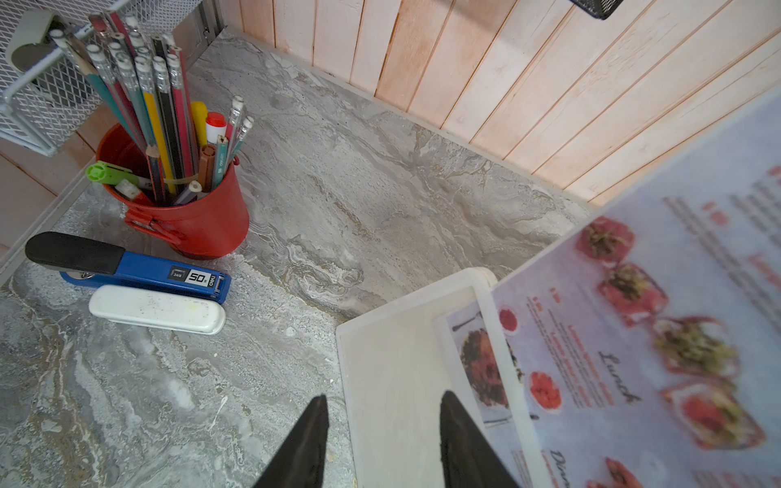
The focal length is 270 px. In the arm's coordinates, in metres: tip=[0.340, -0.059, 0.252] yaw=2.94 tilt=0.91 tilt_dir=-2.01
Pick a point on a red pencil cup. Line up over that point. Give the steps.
Red pencil cup: at (204, 227)
Going straight down, the gripper lands at: (322, 383)
Error right in the picture: about -0.125 m
Error up in the picture: about 0.129 m
Picture right, in the arm's axes = (cos(yaw), sin(yaw)) = (cos(2.94), sin(2.94)) = (-0.980, 0.200)
Picture up, in the arm's axes = (-sin(yaw), cos(yaw)) = (-0.200, -0.980)
Move = error right * picture right + error up * picture up = -0.125 * (-0.980, 0.200) + 0.129 * (-0.200, -0.980) = (0.097, -0.151) m
Target = tip + move = (0.340, -0.059) + (0.097, -0.151) = (0.437, -0.210) m
Distance to move = sqrt(0.097^2 + (-0.151)^2) = 0.179 m
Already lined up (within 0.02 m)? 0.179 >= 0.02, so no
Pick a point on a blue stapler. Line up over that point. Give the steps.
Blue stapler: at (90, 263)
Going straight down, the gripper lands at: (322, 383)
Error right in the picture: about -0.212 m
Error up in the picture: about 0.095 m
Picture right, in the arm's axes = (cos(yaw), sin(yaw)) = (cos(2.94), sin(2.94)) = (-0.980, 0.200)
Picture up, in the arm's axes = (-sin(yaw), cos(yaw)) = (-0.200, -0.980)
Move = error right * picture right + error up * picture up = -0.212 * (-0.980, 0.200) + 0.095 * (-0.200, -0.980) = (0.189, -0.136) m
Target = tip + move = (0.340, -0.059) + (0.189, -0.136) = (0.529, -0.195) m
Distance to move = sqrt(0.189^2 + (-0.136)^2) = 0.233 m
Already lined up (within 0.02 m)? 0.233 >= 0.02, so no
